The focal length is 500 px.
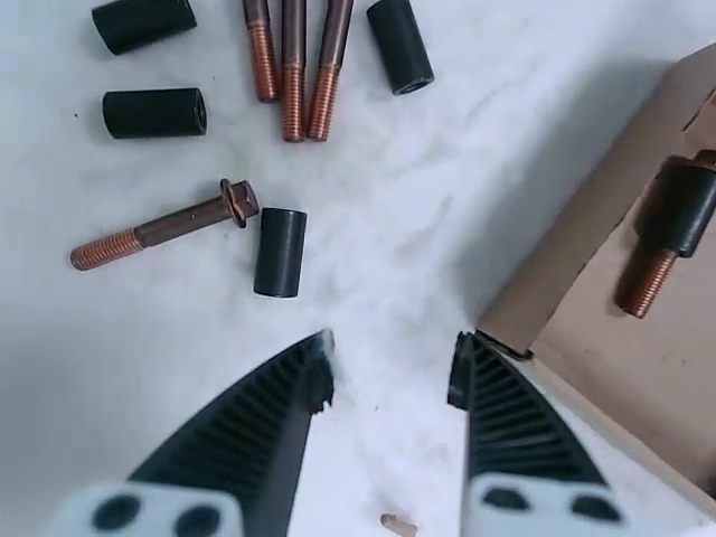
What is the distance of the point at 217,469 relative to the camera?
8.6 cm

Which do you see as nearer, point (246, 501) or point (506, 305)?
point (246, 501)

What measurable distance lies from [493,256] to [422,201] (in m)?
0.04

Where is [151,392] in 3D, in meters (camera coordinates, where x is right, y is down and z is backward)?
(-0.093, 0.053, -0.217)

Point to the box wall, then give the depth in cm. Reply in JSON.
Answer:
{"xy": [593, 239], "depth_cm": 19.2}

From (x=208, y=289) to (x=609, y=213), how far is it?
6.54 inches

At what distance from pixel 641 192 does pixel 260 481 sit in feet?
0.56

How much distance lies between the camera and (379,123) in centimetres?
21.9

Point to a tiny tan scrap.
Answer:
(392, 524)

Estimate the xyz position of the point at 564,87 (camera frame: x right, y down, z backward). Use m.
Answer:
(0.088, -0.081, -0.226)

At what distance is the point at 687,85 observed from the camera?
0.682 ft

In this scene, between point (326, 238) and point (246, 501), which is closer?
point (246, 501)

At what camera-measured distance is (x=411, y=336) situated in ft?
0.74

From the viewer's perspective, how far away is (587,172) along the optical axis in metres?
0.23

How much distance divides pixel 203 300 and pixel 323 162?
7.9 cm

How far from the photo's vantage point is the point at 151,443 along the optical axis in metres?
0.22

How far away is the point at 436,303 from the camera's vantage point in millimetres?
227

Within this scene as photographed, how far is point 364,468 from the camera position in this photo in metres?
0.23
